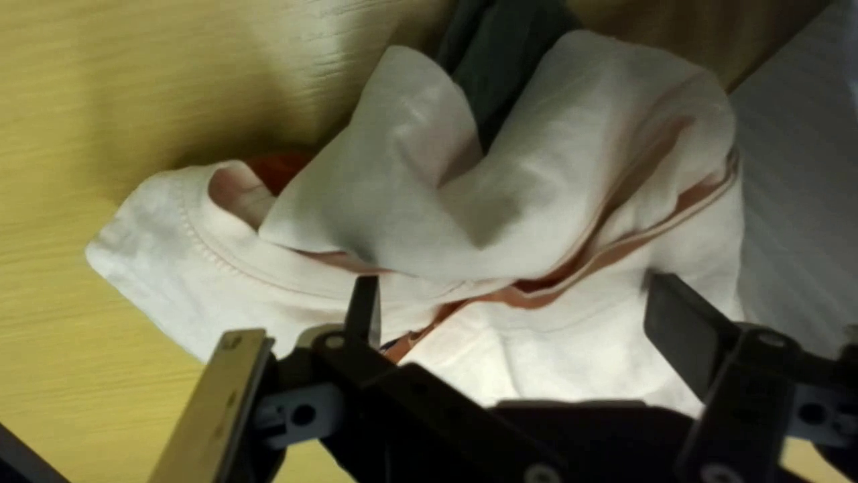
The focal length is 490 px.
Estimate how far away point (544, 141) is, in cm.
15.1
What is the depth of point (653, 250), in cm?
15.7
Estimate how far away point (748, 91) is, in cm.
19.4
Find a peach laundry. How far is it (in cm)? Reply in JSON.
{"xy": [415, 221], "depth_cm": 14.9}
